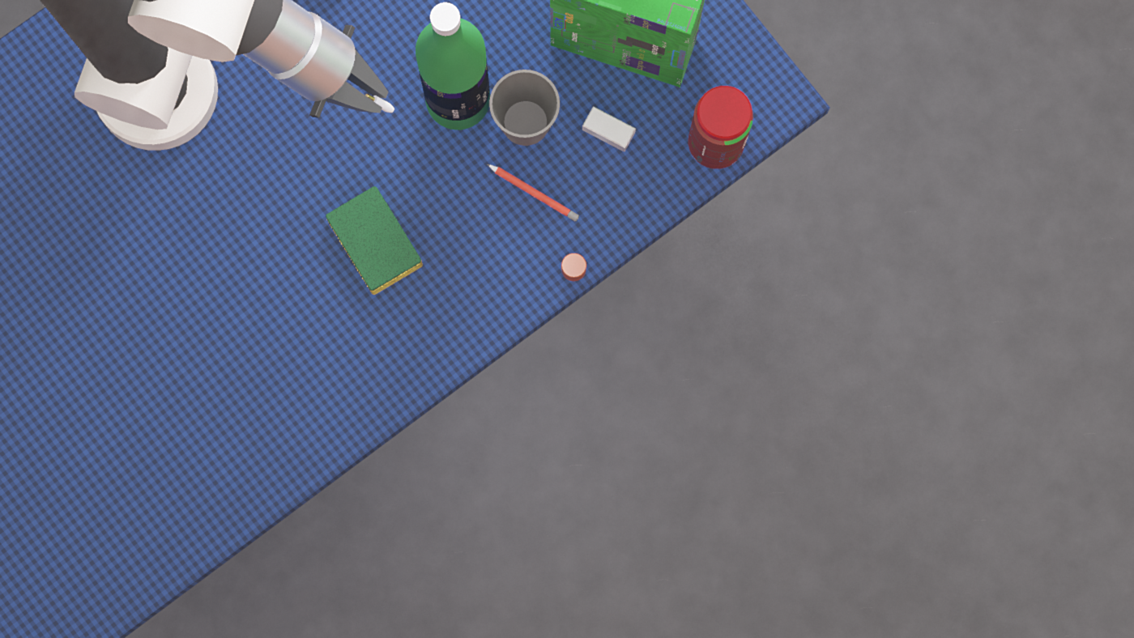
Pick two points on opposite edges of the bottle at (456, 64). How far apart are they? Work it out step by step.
Actual size ≈ 7.2 cm
Edge pixels: (420, 72), (486, 59)
Size in pixels = √((486 − 420)² + (72 − 59)²) = 67 px
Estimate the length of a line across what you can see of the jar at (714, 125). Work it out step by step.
Actual size ≈ 6.4 cm
Edge pixels: (692, 118), (748, 136)
Size in pixels = √((748 − 692)² + (136 − 118)²) = 59 px
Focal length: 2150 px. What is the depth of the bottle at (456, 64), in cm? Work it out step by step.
Depth = focal length × actual size / size in pixels = 2150 × 7.2 / 67 = 231.0 cm
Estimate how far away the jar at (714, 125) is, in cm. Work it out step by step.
Depth = focal length × actual size / size in pixels = 2150 × 6.4 / 59 = 233.2 cm
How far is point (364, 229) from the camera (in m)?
2.447
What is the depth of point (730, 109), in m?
2.368
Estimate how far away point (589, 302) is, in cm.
331.5
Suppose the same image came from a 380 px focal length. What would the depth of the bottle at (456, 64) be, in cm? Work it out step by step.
Depth = focal length × actual size / size in pixels = 380 × 7.2 / 67 = 40.8 cm
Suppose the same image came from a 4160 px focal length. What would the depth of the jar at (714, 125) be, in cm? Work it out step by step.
Depth = focal length × actual size / size in pixels = 4160 × 6.4 / 59 = 451.3 cm
